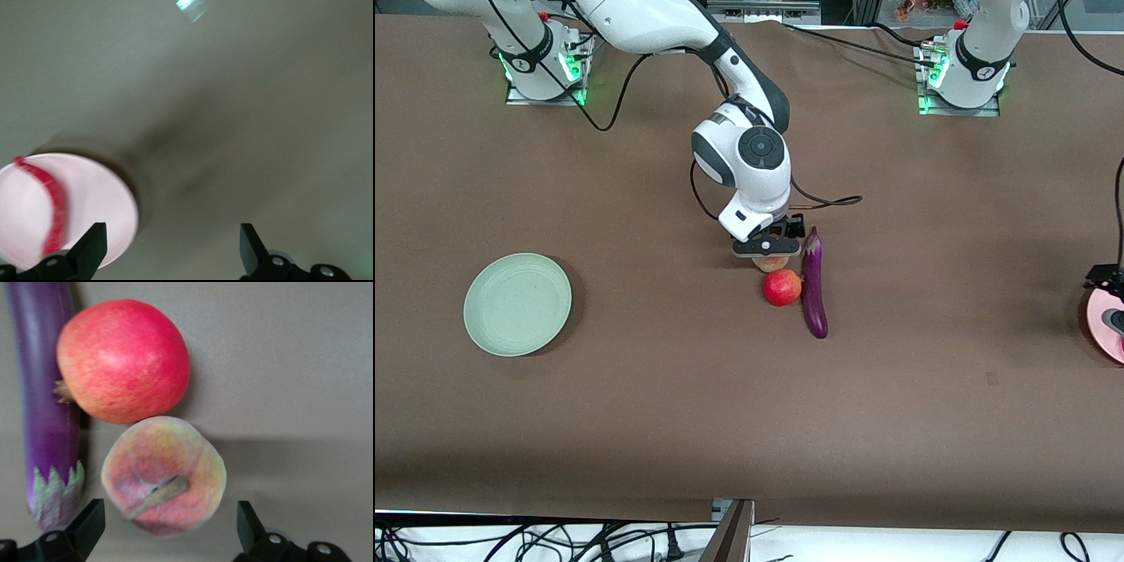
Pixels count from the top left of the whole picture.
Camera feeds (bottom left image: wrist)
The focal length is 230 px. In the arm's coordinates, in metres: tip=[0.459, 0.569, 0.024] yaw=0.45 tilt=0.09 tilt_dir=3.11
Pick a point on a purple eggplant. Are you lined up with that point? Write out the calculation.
Purple eggplant: at (47, 398)
Where the gripper would land: (173, 505)
Gap right in the image ≈ -0.083 m
Gap up in the image ≈ 0.078 m
Image right, in the arm's axes = (cos(yaw), sin(yaw)) = (cos(0.45), sin(0.45)) = (0.900, 0.435)
Image up, in the arm's axes = (-sin(yaw), cos(yaw)) = (-0.435, 0.900)
Move = gap right * image right + gap up * image up = -0.083 * (0.900, 0.435) + 0.078 * (-0.435, 0.900) = (-0.109, 0.034) m
Goal = tip + move = (0.459, 0.569) + (-0.109, 0.034) = (0.350, 0.603) m
Distance to move = sqrt((-0.109)^2 + 0.034^2) = 0.114 m
Lined up (within 0.02 m)? 0.114 >= 0.02, so no
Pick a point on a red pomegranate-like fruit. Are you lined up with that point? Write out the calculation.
Red pomegranate-like fruit: at (125, 360)
Where the gripper would land: (173, 505)
Gap right in the image ≈ -0.017 m
Gap up in the image ≈ 0.096 m
Image right, in the arm's axes = (cos(yaw), sin(yaw)) = (cos(0.45), sin(0.45)) = (0.900, 0.435)
Image up, in the arm's axes = (-sin(yaw), cos(yaw)) = (-0.435, 0.900)
Move = gap right * image right + gap up * image up = -0.017 * (0.900, 0.435) + 0.096 * (-0.435, 0.900) = (-0.057, 0.079) m
Goal = tip + move = (0.459, 0.569) + (-0.057, 0.079) = (0.402, 0.648) m
Distance to move = sqrt((-0.057)^2 + 0.079^2) = 0.097 m
Lined up (within 0.02 m)? 0.097 >= 0.02, so no
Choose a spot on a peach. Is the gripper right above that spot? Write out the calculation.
Peach: at (163, 474)
Where the gripper would land: (173, 505)
Gap right in the image ≈ 0.002 m
Gap up in the image ≈ 0.036 m
Image right, in the arm's axes = (cos(yaw), sin(yaw)) = (cos(0.45), sin(0.45)) = (0.900, 0.435)
Image up, in the arm's axes = (-sin(yaw), cos(yaw)) = (-0.435, 0.900)
Move = gap right * image right + gap up * image up = 0.002 * (0.900, 0.435) + 0.036 * (-0.435, 0.900) = (-0.014, 0.033) m
Goal = tip + move = (0.459, 0.569) + (-0.014, 0.033) = (0.445, 0.602) m
Distance to move = sqrt((-0.014)^2 + 0.033^2) = 0.036 m
Lined up (within 0.02 m)? 0.036 >= 0.02, so no
